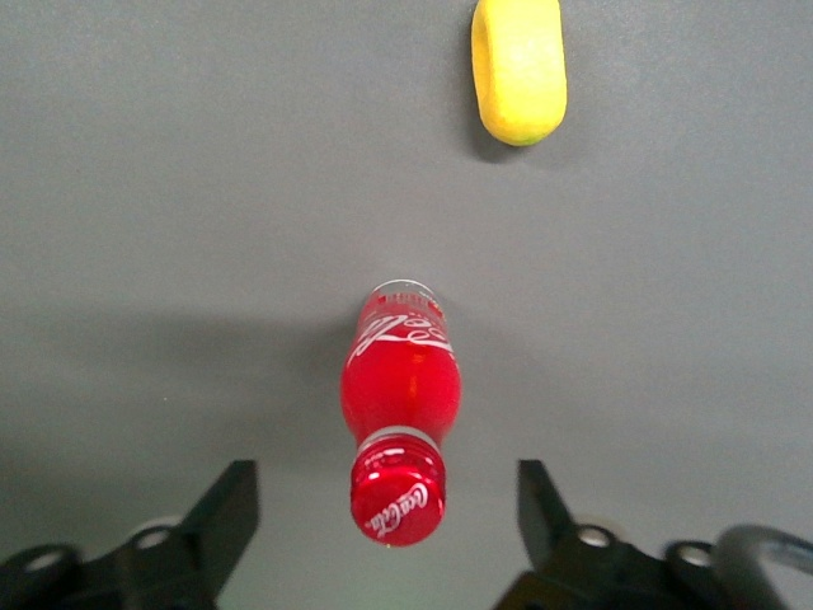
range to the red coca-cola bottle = 177 mm
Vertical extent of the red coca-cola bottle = 187 mm
